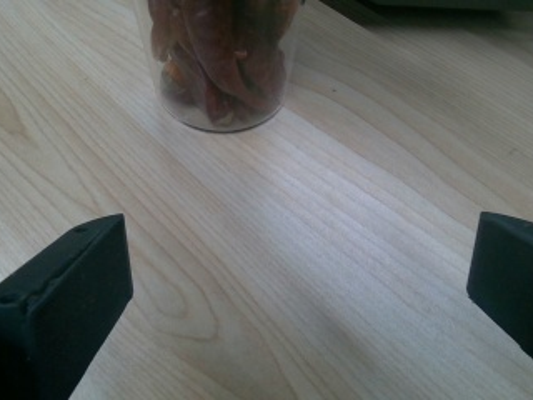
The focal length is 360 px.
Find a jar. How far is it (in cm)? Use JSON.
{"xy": [219, 44], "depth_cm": 12.3}
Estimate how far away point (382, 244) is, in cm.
14.5
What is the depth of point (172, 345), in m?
0.12
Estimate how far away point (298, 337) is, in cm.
12.7
